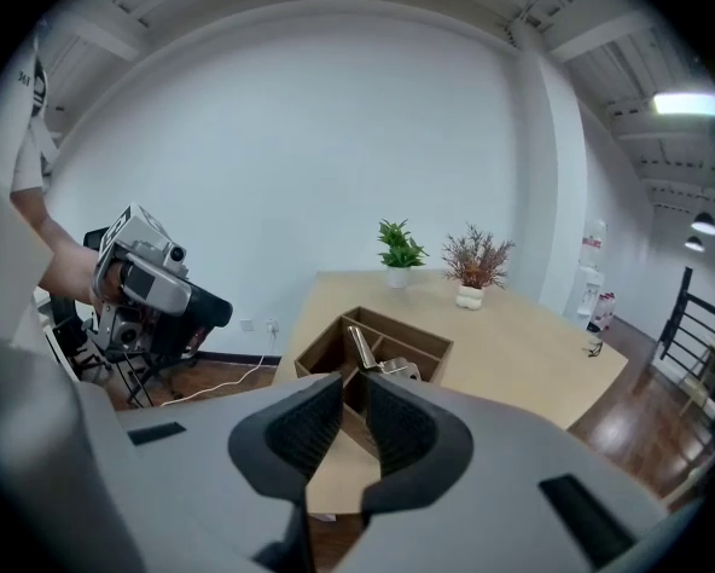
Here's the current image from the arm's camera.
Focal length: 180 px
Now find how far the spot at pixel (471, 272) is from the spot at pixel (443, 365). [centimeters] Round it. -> 41 cm.
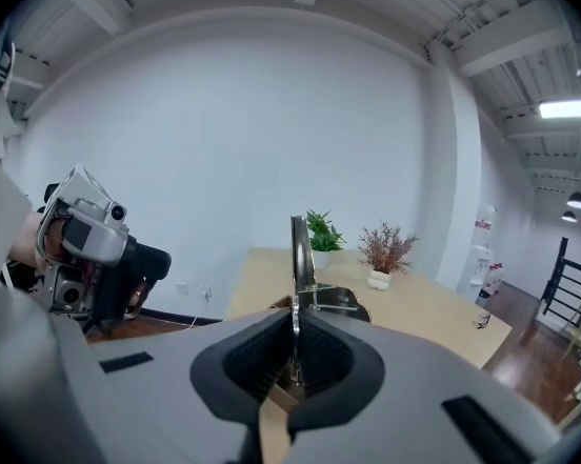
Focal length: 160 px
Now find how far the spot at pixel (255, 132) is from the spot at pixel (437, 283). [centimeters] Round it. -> 133 cm.
